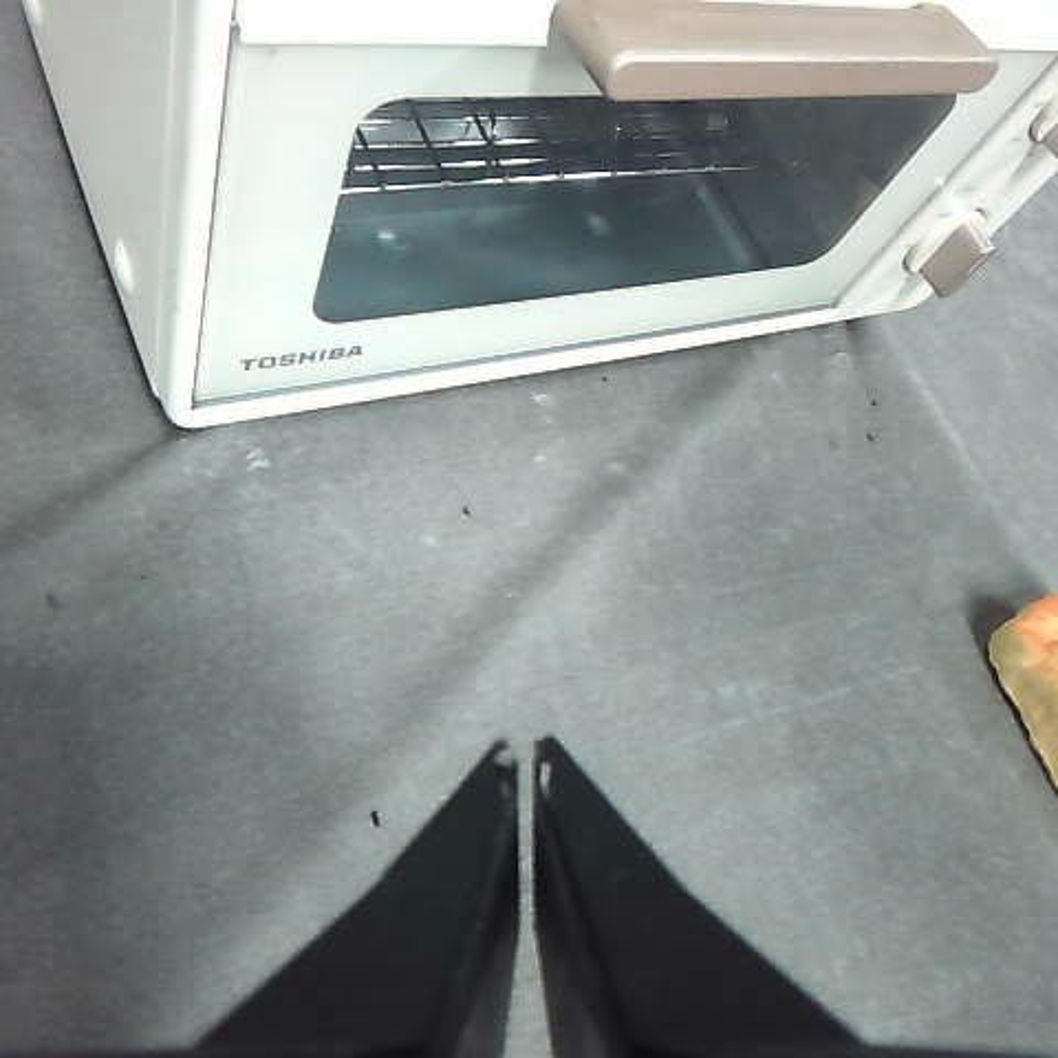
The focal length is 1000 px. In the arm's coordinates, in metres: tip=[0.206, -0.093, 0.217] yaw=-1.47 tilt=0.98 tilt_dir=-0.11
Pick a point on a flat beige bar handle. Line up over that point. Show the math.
Flat beige bar handle: pixel (774, 40)
Spot straight below the gripper: (324, 995)
Gap right in the image ≈ 0.064 m
Gap up in the image ≈ 0.187 m
Image right, in the arm's axes = (cos(yaw), sin(yaw)) = (cos(-1.47), sin(-1.47)) = (0.101, -0.995)
Image up, in the arm's axes = (-sin(yaw), cos(yaw)) = (0.995, 0.101)
Move = gap right × image right + gap up × image up = 0.064 × (0.101, -0.995) + 0.187 × (0.995, 0.101) = (0.193, -0.045) m
Target = tip + move = (0.206, -0.093) + (0.193, -0.045) = (0.399, -0.138) m
Length of the move = √(0.193² + (-0.045)²) = 0.198 m
Already lined up (within 0.02 m)? 0.198 ≥ 0.02, so no
